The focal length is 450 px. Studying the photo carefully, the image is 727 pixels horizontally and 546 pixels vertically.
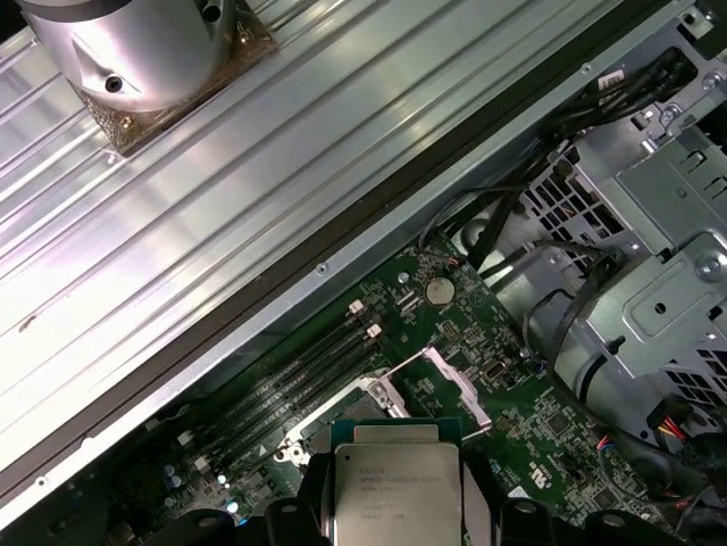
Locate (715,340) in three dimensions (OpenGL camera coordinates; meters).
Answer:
(0.194, -0.033, -0.244)

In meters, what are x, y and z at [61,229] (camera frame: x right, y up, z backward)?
(-0.251, 0.042, -0.373)

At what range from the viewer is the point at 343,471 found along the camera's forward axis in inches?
5.92

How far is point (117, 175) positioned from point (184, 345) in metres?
0.27

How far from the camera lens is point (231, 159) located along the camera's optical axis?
1.226ft

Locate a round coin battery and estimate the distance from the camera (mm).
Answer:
(440, 291), 319 mm

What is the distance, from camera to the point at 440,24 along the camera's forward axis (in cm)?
37.7

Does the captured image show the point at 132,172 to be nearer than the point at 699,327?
No

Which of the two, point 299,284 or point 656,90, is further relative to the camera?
point 656,90

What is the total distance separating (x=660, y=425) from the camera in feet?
0.91

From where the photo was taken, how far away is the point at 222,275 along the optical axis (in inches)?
14.45

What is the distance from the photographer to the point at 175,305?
366 mm

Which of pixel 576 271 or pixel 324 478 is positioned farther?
pixel 576 271

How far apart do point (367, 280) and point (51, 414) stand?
27.9cm

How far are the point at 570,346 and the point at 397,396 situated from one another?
0.445 ft

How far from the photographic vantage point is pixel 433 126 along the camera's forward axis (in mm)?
372

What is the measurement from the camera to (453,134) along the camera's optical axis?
18.3 centimetres

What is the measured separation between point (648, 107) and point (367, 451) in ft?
0.76
